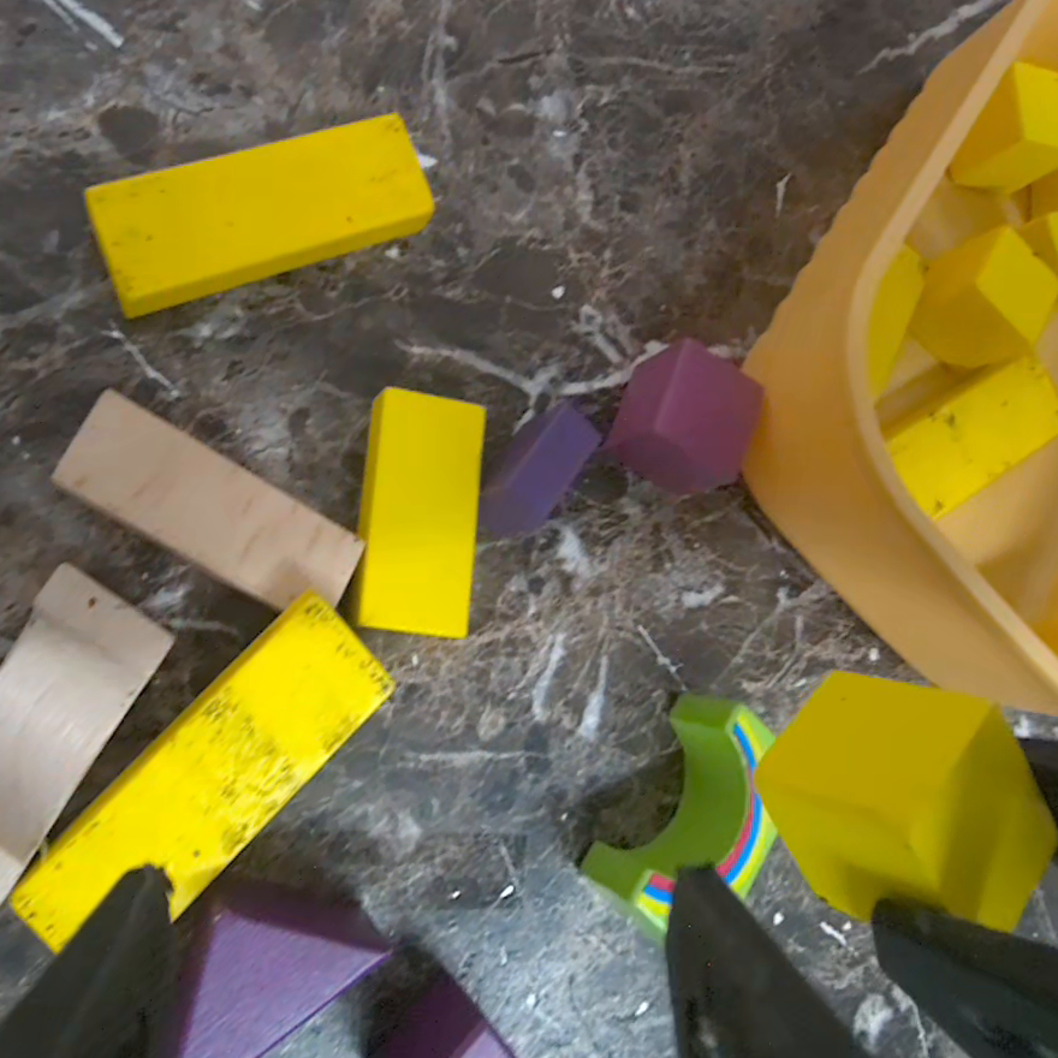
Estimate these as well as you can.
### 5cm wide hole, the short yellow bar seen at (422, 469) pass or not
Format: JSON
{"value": true}

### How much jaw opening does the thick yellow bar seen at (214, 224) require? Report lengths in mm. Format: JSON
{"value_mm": 32}

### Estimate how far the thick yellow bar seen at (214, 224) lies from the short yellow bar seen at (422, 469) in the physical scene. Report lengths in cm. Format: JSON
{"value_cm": 8.2}

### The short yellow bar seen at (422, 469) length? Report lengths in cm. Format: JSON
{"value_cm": 6.0}

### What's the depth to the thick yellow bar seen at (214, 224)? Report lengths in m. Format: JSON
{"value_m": 0.212}

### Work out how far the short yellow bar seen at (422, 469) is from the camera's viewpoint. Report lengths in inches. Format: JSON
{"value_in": 8.6}

